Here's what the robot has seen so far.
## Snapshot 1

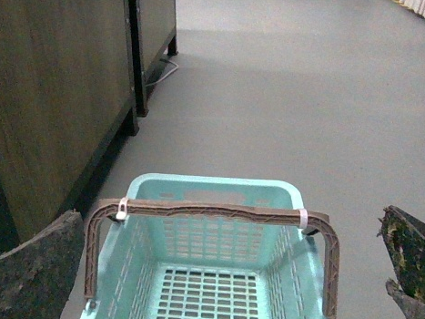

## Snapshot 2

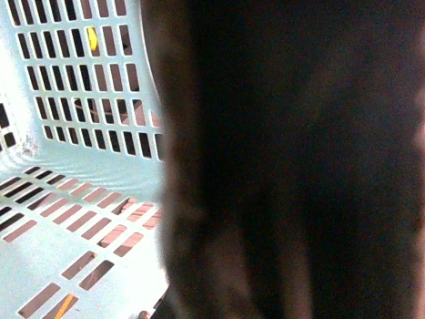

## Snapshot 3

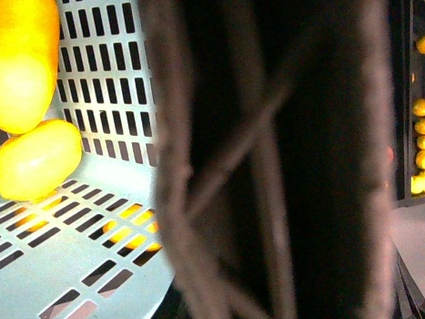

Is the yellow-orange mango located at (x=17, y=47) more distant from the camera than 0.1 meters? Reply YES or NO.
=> YES
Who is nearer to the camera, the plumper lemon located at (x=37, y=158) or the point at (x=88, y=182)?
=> Between the plumper lemon located at (x=37, y=158) and the point at (x=88, y=182), the one more in the foreground is the plumper lemon located at (x=37, y=158).
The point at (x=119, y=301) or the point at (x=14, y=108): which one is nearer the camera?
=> Looking at the point at (x=119, y=301) and the point at (x=14, y=108), what sits nearer the lens is the point at (x=119, y=301).
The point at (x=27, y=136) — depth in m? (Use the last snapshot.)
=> From the lens, the point at (x=27, y=136) is about 0.281 meters away.
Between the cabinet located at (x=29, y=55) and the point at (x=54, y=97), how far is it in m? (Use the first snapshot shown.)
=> The Euclidean distance from the point at (x=54, y=97) to the cabinet located at (x=29, y=55) measures 0.097 meters.
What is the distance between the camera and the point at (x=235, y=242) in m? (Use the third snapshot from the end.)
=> Seen from the camera, the point at (x=235, y=242) lies at a depth of 0.685 meters.
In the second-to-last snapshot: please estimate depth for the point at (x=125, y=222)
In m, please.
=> In camera coordinates, the point at (x=125, y=222) has a depth of 0.258 meters.
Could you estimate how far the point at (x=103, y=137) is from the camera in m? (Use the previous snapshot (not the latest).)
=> The range from the camera to the point at (x=103, y=137) is 0.300 meters.
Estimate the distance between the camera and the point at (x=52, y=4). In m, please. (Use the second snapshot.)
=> Seen from the camera, the point at (x=52, y=4) lies at a depth of 0.263 meters.
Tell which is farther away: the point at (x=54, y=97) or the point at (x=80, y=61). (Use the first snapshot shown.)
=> As for the point at (x=54, y=97) and the point at (x=80, y=61), the farther away is the point at (x=80, y=61).
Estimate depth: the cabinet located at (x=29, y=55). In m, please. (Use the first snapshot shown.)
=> From the lens, the cabinet located at (x=29, y=55) is about 0.516 meters away.
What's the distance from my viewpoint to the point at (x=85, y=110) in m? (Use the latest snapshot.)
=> Measured from the camera, the point at (x=85, y=110) is 0.315 meters away.
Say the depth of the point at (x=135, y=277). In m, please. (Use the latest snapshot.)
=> The point at (x=135, y=277) is at a depth of 0.224 meters.
